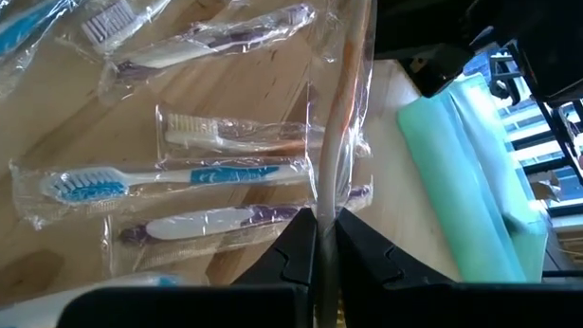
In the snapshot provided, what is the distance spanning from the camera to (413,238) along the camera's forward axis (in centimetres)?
31.7

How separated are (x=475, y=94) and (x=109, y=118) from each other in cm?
49.4

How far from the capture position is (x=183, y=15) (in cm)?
20.1

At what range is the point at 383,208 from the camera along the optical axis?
29.6 centimetres

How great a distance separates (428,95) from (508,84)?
10.560 ft

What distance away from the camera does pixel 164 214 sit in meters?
0.158

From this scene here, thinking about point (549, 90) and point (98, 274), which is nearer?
point (98, 274)

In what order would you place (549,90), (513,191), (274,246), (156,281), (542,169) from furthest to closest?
(542,169), (513,191), (549,90), (156,281), (274,246)

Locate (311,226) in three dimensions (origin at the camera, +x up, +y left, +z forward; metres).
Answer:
(-0.018, -0.006, 0.088)

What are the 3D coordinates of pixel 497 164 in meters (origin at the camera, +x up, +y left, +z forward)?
(-0.001, -0.330, 0.481)

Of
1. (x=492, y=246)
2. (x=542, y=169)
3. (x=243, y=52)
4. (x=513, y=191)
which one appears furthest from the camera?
(x=542, y=169)

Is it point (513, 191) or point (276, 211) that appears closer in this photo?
point (276, 211)

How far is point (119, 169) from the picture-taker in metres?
0.150

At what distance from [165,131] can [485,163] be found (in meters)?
0.490

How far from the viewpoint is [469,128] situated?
18.70 inches

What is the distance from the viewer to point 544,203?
3944mm

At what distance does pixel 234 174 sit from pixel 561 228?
5.184 metres

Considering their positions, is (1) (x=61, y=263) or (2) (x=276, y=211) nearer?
(1) (x=61, y=263)

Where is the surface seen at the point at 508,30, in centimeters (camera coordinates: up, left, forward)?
(8.0, -13.0, 18.0)

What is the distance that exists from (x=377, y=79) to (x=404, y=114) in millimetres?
53

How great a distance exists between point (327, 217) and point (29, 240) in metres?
0.120

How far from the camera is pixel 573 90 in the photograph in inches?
6.44

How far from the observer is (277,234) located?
204 mm
